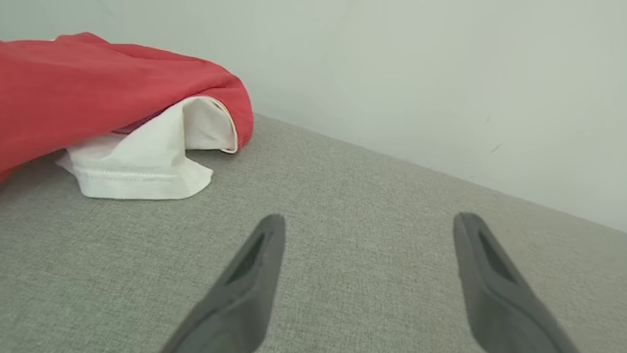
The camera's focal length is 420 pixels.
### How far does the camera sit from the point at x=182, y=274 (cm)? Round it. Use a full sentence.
Seen from the camera, the point at x=182, y=274 lies at a depth of 25 centimetres.

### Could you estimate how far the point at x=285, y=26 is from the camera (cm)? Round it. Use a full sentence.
The distance from the camera to the point at x=285, y=26 is 57 centimetres.

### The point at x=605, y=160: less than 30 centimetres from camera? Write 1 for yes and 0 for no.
0

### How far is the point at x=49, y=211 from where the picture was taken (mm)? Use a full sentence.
The depth of the point at x=49, y=211 is 267 millimetres.

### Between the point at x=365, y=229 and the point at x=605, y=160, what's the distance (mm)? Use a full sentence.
The distance of the point at x=365, y=229 from the point at x=605, y=160 is about 508 millimetres.

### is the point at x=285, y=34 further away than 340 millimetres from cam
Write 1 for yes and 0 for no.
1

